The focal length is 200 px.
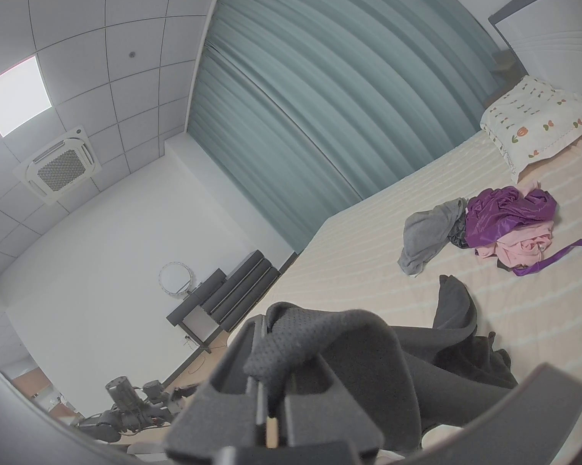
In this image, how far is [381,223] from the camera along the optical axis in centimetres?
107.7

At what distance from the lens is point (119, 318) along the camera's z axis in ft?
6.763

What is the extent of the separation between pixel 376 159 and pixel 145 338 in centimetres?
357.5

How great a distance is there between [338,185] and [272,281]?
69.98 inches

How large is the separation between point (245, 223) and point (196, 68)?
234.4 centimetres

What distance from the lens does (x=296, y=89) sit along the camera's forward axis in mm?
1574

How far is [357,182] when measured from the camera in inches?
75.39

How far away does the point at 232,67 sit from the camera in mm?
1688

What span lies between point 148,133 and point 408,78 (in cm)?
317.1

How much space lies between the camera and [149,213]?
2627 mm

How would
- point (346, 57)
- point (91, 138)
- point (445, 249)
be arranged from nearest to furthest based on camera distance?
point (445, 249)
point (346, 57)
point (91, 138)

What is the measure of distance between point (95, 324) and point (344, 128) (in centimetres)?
393.7

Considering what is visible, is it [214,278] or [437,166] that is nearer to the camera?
[437,166]

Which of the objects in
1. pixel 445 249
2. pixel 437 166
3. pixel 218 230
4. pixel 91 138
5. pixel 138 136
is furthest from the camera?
pixel 218 230

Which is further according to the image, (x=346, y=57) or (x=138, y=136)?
(x=138, y=136)

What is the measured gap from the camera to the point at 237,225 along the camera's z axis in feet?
9.790

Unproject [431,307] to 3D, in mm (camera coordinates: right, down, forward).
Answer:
(384, 206, 472)

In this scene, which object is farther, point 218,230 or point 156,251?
point 218,230

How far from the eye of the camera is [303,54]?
1.308 m

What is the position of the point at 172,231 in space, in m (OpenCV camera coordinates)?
(-1.835, 0.015, 2.760)

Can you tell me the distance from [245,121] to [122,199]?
7.605ft

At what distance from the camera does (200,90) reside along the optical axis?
6.978ft

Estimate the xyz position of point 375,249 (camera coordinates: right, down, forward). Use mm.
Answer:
(403, 84, 920)
